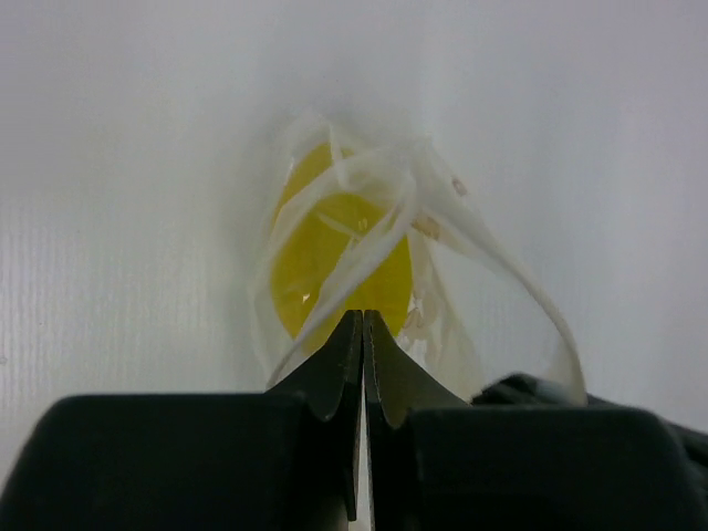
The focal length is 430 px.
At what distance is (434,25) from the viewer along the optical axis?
231 mm

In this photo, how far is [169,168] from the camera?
203 millimetres

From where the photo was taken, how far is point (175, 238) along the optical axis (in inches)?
8.05

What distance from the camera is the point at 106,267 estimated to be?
0.649ft

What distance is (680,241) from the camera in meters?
0.276

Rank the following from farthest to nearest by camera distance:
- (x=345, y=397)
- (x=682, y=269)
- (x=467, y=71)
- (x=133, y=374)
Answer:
(x=682, y=269) → (x=467, y=71) → (x=133, y=374) → (x=345, y=397)

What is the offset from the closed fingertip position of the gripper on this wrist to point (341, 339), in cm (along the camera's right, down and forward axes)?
(-0.6, 0.0, -3.4)

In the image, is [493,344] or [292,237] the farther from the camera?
[493,344]

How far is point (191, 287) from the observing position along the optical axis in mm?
207

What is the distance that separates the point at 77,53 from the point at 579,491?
0.243 meters

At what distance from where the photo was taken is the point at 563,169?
253 millimetres

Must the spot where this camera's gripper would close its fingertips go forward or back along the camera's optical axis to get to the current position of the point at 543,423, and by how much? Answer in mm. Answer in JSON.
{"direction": "back", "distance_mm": 117}

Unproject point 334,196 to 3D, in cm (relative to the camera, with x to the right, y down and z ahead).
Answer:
(-1.2, -3.4, 21.1)

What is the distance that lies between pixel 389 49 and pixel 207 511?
0.780 ft

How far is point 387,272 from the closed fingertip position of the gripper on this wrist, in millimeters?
61

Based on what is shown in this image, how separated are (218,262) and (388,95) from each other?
0.123 m

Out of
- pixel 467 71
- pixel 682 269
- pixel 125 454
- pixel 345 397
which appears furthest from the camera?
pixel 682 269

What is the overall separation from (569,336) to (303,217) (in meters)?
0.173

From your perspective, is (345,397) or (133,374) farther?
(133,374)

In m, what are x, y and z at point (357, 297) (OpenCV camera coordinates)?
(-0.001, 0.015, 0.204)

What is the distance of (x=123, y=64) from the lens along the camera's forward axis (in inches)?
7.74

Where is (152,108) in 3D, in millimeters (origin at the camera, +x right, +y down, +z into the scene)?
(-97, -73, 200)

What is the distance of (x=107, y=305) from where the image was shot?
19.8 centimetres

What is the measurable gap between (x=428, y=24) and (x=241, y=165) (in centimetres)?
12.6

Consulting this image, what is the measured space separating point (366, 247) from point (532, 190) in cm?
10.9

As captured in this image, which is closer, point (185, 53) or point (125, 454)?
point (125, 454)

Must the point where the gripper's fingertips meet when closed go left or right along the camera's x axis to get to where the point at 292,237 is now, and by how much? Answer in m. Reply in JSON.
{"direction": "left", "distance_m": 0.033}
